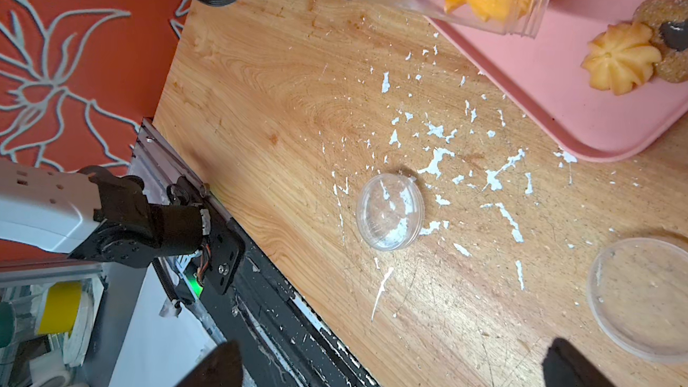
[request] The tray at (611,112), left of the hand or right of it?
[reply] I'd say right.
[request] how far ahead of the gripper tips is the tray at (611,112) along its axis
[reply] Still 16.3 centimeters.
